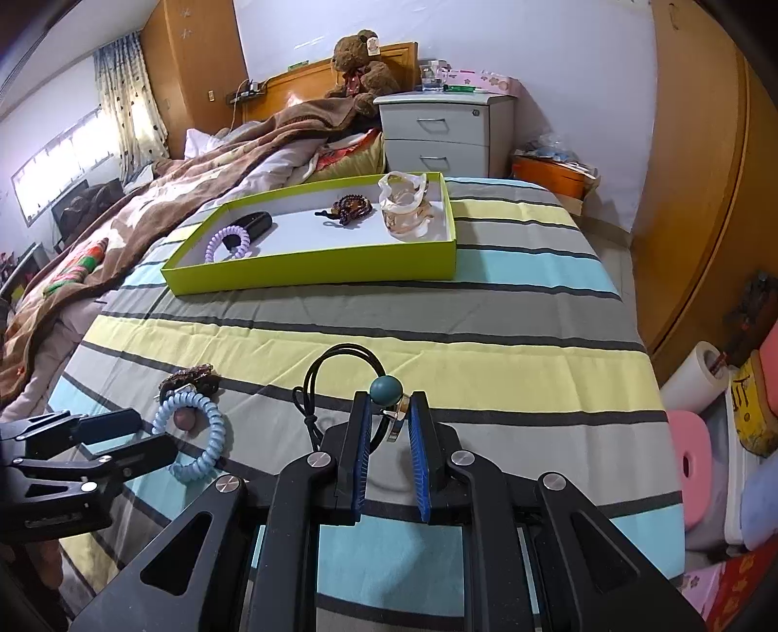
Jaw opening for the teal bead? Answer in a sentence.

A grasp on the teal bead requires a jaw opening of about 0.5 inches.

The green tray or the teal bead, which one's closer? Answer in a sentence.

Of the teal bead and the green tray, the camera is closer to the teal bead.

